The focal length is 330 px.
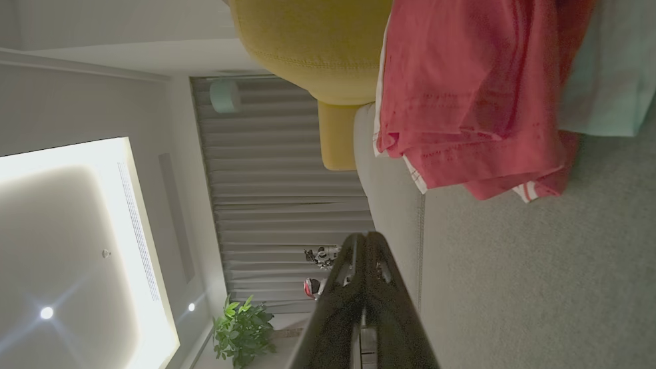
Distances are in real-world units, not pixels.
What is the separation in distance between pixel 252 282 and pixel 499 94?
4555mm

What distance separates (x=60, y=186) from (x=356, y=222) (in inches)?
110.85

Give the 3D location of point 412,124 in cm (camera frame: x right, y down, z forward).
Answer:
(4.3, -3.0, 16.6)

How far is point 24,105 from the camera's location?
219.2 centimetres

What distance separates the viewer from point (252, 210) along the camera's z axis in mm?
4156

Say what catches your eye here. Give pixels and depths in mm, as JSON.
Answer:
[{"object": "garment", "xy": [481, 70], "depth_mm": 133}, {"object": "potted plant", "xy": [242, 333], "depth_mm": 3458}]

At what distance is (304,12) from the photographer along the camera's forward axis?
0.531m

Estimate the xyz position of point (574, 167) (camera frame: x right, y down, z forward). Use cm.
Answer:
(11.8, -0.9, 14.6)

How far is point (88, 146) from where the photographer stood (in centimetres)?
271.4

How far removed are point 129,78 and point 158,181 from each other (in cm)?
100.5

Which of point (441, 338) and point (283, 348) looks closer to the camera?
point (441, 338)

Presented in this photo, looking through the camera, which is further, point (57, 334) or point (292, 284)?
point (292, 284)

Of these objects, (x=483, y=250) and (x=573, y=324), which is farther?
(x=483, y=250)

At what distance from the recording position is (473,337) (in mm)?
257

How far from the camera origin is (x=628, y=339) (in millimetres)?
118

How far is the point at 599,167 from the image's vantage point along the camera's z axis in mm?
133

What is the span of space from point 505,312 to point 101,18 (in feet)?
7.525

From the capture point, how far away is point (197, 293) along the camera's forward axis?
13.902ft
